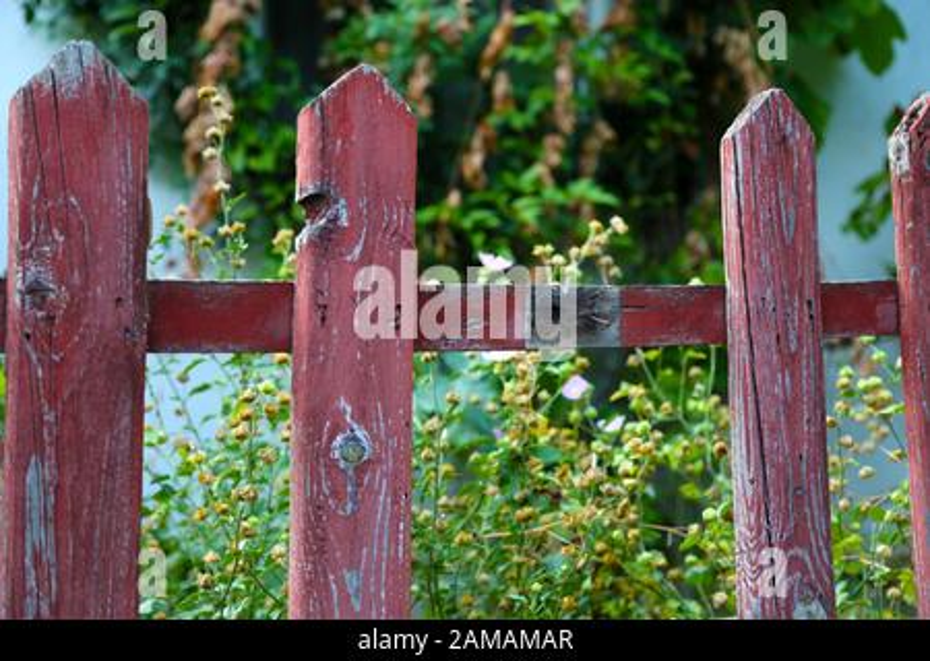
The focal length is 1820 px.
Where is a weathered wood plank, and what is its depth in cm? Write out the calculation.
Location: (352, 364)
Edges: (348, 616), (360, 67)
Size in pixels = √((360 − 348)² + (616 − 67)²) = 549 px
Real size ≈ 42.0 cm
Depth = focal length × real size / size in pixels = 1820 × 42.0 / 549 = 139.2 cm
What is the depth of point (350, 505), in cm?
138.4
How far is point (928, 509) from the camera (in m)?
1.50
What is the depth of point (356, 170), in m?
1.40
